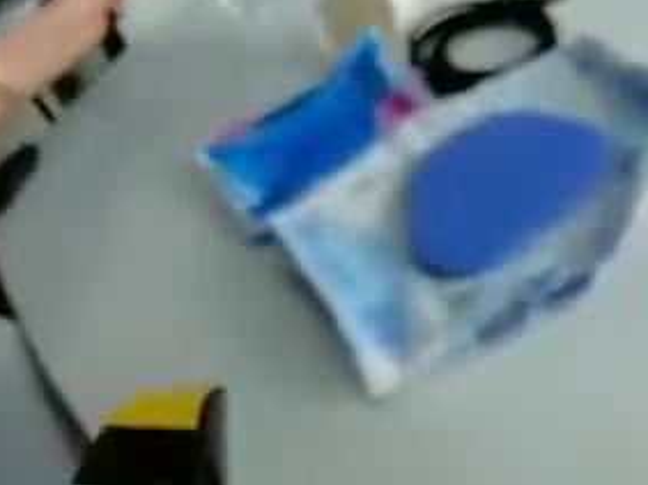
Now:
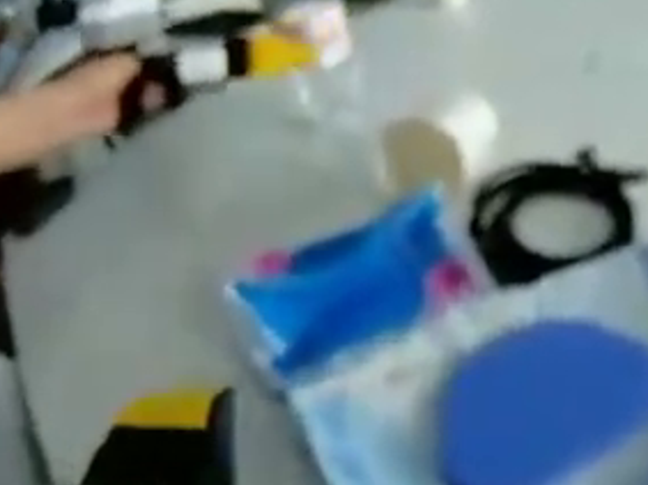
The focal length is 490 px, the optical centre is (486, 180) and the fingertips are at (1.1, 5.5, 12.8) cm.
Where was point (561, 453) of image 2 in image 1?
[521, 224]
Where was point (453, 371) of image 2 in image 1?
[412, 173]
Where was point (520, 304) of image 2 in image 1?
[464, 107]
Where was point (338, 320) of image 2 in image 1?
[304, 159]
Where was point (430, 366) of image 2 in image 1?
[391, 173]
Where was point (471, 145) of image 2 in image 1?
out of view
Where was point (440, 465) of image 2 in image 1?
[413, 252]
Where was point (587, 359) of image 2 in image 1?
[530, 142]
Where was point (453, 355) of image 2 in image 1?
[410, 160]
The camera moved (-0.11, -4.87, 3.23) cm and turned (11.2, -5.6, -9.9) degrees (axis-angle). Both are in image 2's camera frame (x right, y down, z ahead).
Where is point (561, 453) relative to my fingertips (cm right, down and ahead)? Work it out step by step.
In image 1: (521, 224)
Lens distortion: too large to triangulate
Depth by eye ~ 17.6 cm
Right of the camera ~ 3.1 cm
Down from the camera ~ 11.2 cm
From the fingertips = (right, down, depth) - fingertips = (3.1, 11.2, 17.6) - (1.1, 5.5, 12.8) = (2.0, 5.7, 4.8) cm
Between the fingers? no
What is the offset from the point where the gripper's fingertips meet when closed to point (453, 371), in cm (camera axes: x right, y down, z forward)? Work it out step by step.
In image 1: (412, 173)
Lens distortion: too large to triangulate
Depth by eye ~ 21.3 cm
Right of the camera ~ -1.5 cm
Down from the camera ~ 8.8 cm
From the fingertips = (right, down, depth) - fingertips = (-1.5, 8.8, 21.3) - (1.1, 5.5, 12.8) = (-2.6, 3.3, 8.5) cm
Between the fingers? no
